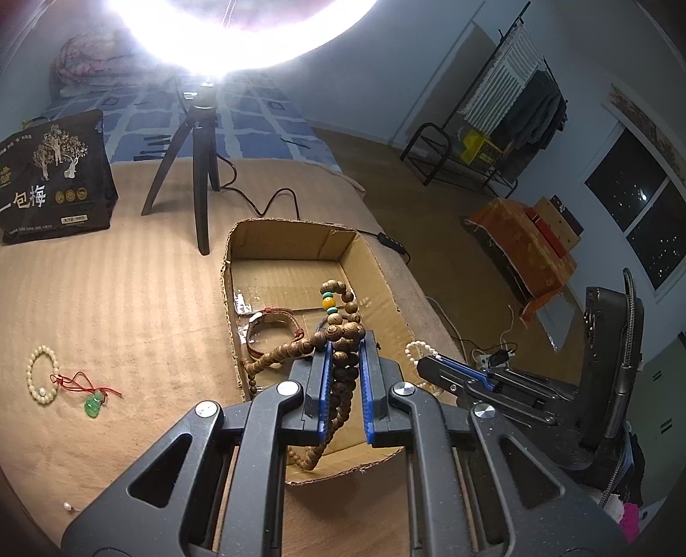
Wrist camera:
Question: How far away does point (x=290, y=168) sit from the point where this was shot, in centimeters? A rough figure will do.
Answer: about 50 cm

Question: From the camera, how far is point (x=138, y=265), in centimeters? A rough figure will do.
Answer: about 25 cm

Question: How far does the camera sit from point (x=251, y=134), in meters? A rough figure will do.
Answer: about 0.56 m

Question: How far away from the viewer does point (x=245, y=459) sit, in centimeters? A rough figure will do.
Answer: about 5 cm

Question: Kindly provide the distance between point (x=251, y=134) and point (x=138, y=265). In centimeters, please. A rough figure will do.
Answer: about 45 cm

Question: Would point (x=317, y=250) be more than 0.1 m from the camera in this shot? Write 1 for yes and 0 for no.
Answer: 1

